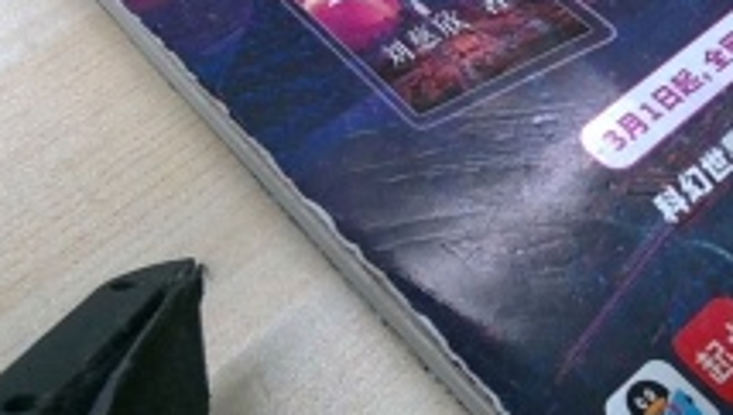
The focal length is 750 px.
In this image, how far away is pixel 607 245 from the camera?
0.345ft

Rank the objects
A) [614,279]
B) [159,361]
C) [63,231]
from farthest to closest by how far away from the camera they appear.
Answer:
[63,231], [614,279], [159,361]

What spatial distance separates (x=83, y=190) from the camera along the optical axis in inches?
5.02

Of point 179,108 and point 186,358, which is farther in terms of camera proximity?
point 179,108

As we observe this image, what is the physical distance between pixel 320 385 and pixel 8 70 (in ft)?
0.275

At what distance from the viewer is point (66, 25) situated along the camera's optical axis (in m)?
0.146

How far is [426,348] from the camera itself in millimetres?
103

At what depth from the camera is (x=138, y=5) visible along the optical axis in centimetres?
13.5

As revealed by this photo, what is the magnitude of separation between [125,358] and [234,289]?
4.3cm

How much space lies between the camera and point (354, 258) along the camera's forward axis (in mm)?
108

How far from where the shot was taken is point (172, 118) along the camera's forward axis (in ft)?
0.439

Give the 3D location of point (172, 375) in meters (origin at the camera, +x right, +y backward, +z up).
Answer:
(-0.021, -0.084, -0.019)

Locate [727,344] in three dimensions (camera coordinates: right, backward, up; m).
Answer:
(0.049, -0.096, -0.019)

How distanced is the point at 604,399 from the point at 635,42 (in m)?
0.064

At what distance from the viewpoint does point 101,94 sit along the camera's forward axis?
13.7 centimetres

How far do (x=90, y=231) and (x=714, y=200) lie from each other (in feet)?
0.320

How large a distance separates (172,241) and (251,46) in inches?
1.39

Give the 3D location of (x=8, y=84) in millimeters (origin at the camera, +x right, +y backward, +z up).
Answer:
(-64, -140, 22)

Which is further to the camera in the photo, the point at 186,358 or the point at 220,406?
the point at 220,406

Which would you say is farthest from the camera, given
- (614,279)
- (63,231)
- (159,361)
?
(63,231)

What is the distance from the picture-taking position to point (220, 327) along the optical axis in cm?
11.4

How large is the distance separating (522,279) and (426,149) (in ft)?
0.086
